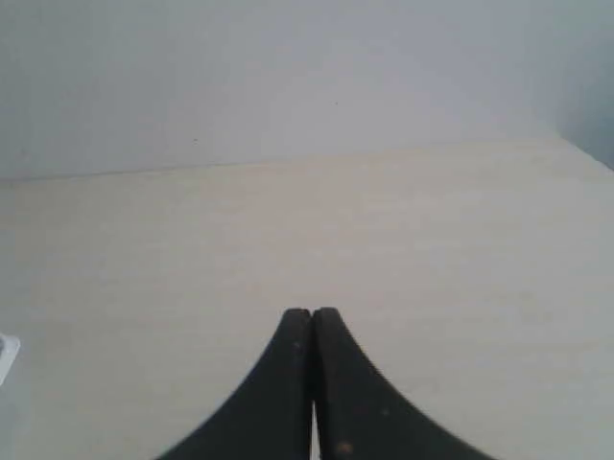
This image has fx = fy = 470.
Q: whats closer to the camera the surface at (473, 337) or the surface at (292, 358)
A: surface at (292, 358)
Q: What depth would a depth sensor at the camera report for the surface at (129, 394) in millimeters? Digits only.
A: 350
Q: Camera distance of the surface at (607, 348) in millimeters? Digits only.
A: 367
